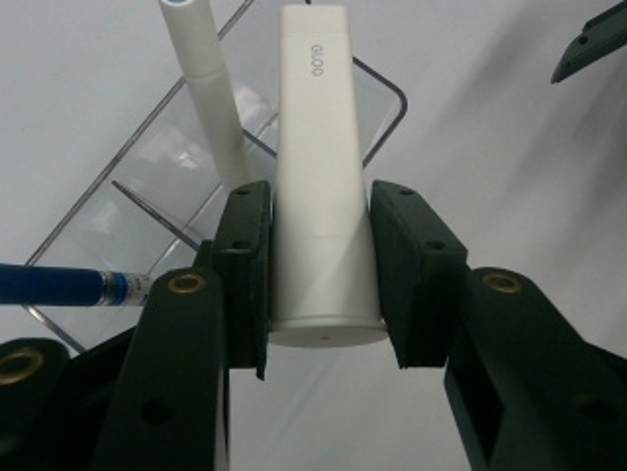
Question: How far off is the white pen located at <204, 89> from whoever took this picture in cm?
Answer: 12.2 cm.

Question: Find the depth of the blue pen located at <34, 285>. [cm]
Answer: 11.2 cm.

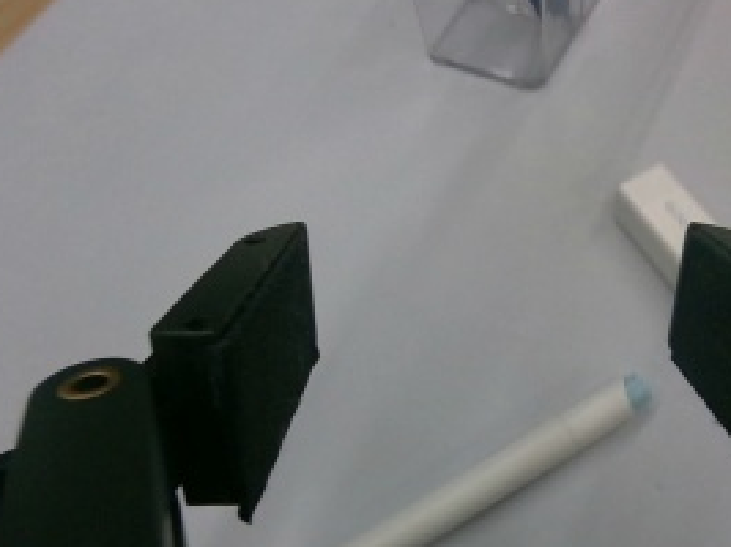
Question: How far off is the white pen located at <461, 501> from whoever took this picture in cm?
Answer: 17.9 cm.

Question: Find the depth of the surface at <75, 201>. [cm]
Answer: 30.2 cm.

